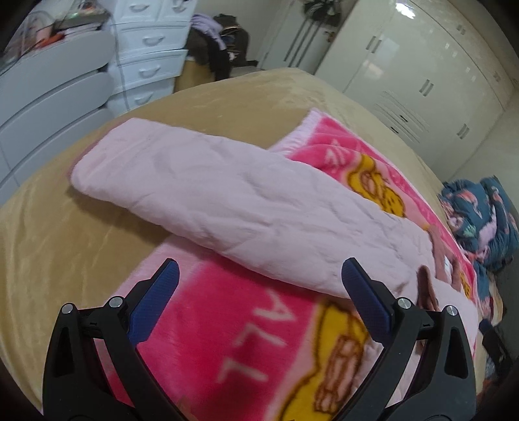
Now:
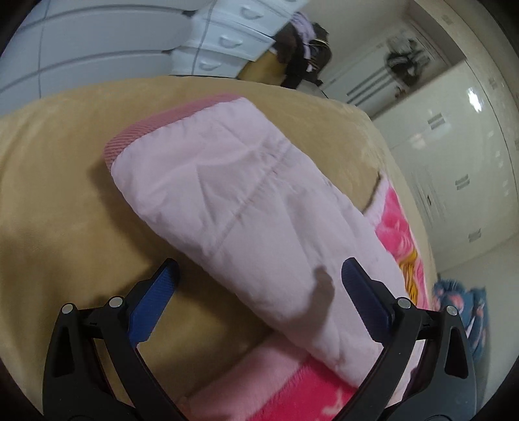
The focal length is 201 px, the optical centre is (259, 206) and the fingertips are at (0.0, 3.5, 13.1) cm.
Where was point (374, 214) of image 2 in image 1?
[287, 141]
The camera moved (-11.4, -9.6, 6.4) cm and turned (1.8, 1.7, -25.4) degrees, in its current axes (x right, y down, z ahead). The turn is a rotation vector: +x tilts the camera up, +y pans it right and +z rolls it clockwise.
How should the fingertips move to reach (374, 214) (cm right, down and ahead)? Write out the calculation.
In image 1: (287, 141)
Lens distortion: too large to triangulate
Estimated depth ≈ 30.9 cm
Right of the camera ≈ 20.1 cm
Down from the camera ≈ 1.4 cm
From the fingertips = (right, down, depth) - fingertips = (20.1, 1.4, 30.9) - (0.0, 3.5, 13.1) = (20.1, -2.1, 17.8) cm
Between the fingers? no
